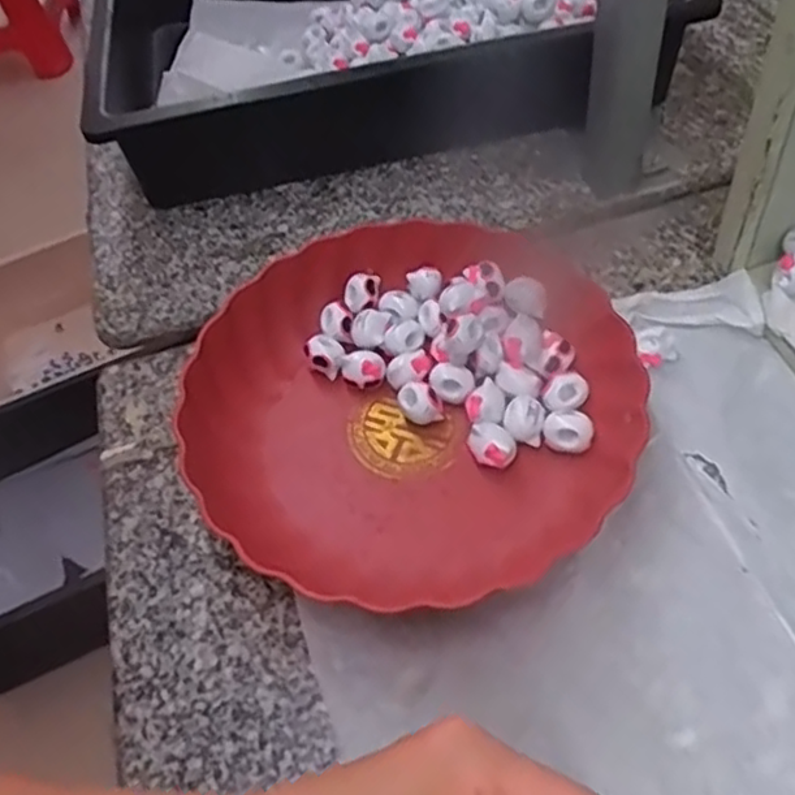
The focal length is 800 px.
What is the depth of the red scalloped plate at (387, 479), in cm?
45.1
